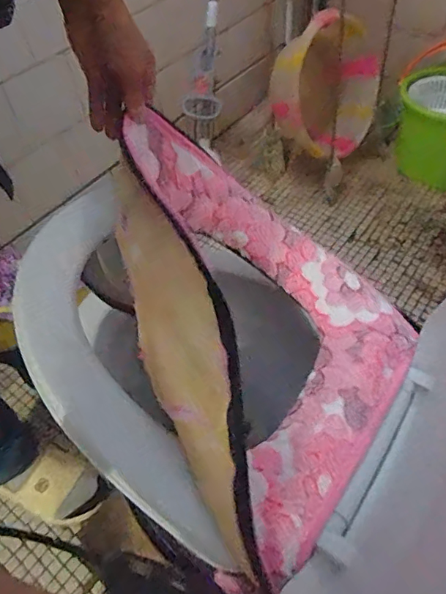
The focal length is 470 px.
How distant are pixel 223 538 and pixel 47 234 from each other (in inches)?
13.00

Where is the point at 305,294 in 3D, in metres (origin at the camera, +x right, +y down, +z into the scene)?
(0.097, -0.004, 0.544)

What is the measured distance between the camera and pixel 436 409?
47.9cm

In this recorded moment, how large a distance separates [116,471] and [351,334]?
0.897ft

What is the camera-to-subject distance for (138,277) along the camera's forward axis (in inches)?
18.59

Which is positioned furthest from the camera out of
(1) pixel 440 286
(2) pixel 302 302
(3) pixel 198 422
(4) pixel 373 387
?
(1) pixel 440 286

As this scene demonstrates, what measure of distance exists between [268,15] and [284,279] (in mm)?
1275

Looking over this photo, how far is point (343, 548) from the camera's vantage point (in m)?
0.404

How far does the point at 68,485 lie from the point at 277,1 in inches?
57.80

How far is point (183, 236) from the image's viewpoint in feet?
1.469

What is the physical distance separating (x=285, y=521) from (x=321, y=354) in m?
0.173

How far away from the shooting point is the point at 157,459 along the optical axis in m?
0.430

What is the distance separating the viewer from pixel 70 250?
48.6cm

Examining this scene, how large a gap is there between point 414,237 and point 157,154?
3.132 feet

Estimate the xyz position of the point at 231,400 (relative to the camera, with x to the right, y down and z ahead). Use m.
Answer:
(0.008, 0.094, 0.433)

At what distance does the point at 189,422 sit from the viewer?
42.0 cm

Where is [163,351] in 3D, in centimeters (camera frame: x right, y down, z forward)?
(-5.5, 5.0, 44.1)

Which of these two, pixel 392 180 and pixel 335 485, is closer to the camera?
pixel 335 485

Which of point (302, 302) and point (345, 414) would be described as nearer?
point (345, 414)

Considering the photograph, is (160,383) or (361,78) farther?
(361,78)

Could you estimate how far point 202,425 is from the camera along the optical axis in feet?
1.371

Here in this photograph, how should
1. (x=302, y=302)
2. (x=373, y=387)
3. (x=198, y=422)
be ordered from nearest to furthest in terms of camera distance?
(x=198, y=422) → (x=373, y=387) → (x=302, y=302)

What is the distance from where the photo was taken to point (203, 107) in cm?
118.9
